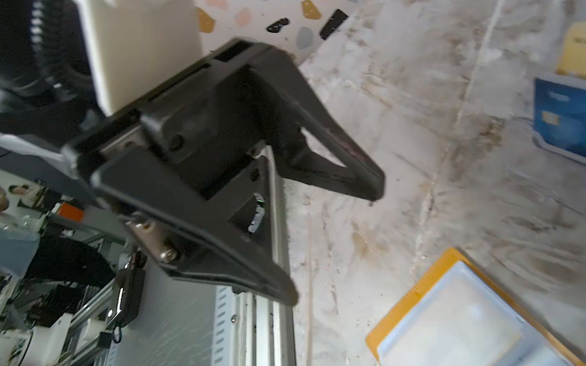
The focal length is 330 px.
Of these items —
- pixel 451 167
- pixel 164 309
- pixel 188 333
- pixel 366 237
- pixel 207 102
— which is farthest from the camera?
pixel 164 309

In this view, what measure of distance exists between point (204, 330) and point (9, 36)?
38.8 cm

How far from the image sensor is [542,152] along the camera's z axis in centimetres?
23.5

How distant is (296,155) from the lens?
0.183 m

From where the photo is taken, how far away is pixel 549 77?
0.660 ft

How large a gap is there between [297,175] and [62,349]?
3.129 ft

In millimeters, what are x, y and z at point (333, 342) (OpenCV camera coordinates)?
(38, 140, 297)

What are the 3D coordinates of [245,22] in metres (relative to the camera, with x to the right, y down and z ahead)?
(-0.083, -0.265, 0.604)

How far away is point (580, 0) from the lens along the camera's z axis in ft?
0.875

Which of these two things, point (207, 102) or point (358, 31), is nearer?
point (207, 102)

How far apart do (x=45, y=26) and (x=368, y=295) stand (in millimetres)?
277

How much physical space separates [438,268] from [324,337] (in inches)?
4.94

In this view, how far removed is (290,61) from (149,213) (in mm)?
92

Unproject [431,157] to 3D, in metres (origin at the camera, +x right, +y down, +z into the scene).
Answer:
(0.130, -0.021, 0.306)

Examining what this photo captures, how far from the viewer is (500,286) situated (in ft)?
0.719

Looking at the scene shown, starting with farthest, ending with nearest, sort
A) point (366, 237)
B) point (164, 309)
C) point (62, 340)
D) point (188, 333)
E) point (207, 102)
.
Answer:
point (62, 340)
point (164, 309)
point (188, 333)
point (366, 237)
point (207, 102)

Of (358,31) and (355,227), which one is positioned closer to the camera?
(355,227)

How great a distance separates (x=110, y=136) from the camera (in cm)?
14.0

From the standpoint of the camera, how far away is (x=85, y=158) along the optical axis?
133 mm

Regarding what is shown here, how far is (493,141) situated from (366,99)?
0.572 ft

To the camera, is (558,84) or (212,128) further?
(558,84)

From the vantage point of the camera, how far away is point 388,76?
401 mm

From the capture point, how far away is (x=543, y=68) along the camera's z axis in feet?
0.865
